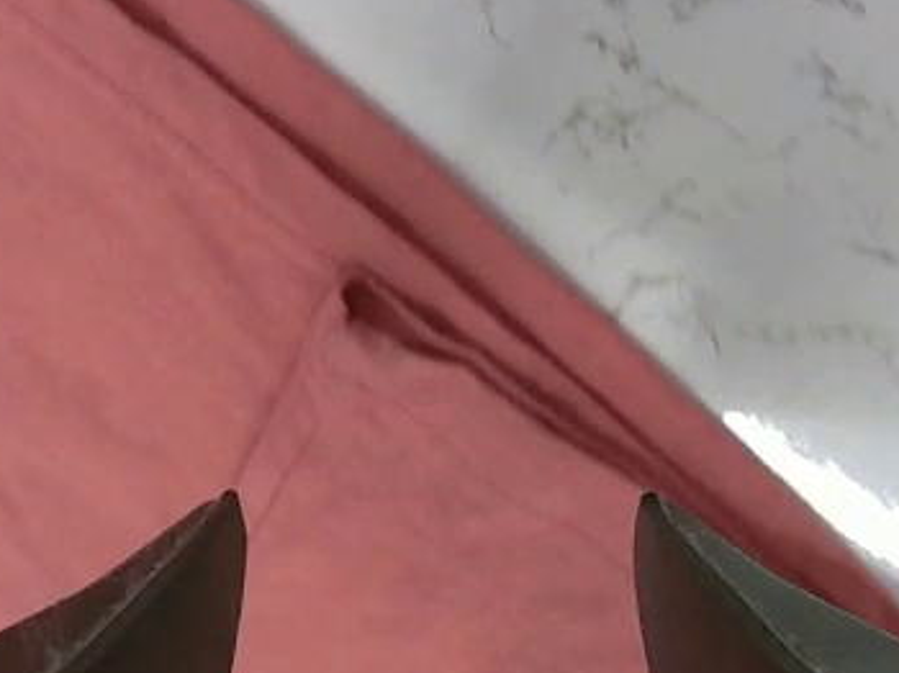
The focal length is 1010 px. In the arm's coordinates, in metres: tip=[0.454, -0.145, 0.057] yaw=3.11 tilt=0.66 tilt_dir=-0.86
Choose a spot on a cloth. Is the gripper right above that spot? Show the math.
Cloth: pixel (6, 227)
Where the gripper would land: (543, 422)
Offset right in the picture ≈ -0.132 m
Offset up in the picture ≈ 0.023 m
Picture right, in the arm's axes = (cos(yaw), sin(yaw)) = (cos(3.11), sin(3.11)) = (-1.000, 0.032)
Picture up, in the arm's axes = (-sin(yaw), cos(yaw)) = (-0.032, -1.000)
Move = offset right · picture right + offset up · picture up = -0.132 · (-1.000, 0.032) + 0.023 · (-0.032, -1.000) = (0.131, -0.027) m
Target = tip + move = (0.454, -0.145) + (0.131, -0.027) = (0.585, -0.172) m
Length of the move = √(0.131² + (-0.027)²) = 0.134 m
Lined up (within 0.02 m)? 0.134 ≥ 0.02, so no
